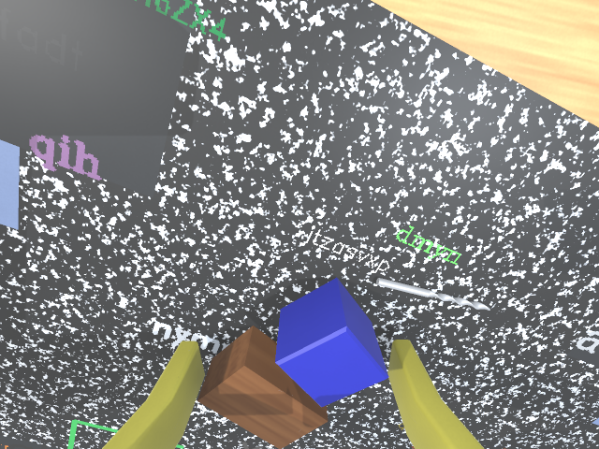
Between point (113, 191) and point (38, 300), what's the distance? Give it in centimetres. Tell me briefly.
The distance is about 7.0 centimetres.
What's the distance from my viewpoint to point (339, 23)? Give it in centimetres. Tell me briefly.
8.2 centimetres from the camera.
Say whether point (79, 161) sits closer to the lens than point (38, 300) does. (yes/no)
yes
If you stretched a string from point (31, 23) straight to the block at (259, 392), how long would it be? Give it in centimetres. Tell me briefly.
The distance is about 14.9 centimetres.
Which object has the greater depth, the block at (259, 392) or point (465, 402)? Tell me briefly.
It would be point (465, 402).
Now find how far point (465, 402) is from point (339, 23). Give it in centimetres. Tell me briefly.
They're about 18.8 centimetres apart.
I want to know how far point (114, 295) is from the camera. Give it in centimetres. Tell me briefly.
Roughly 12.3 centimetres.
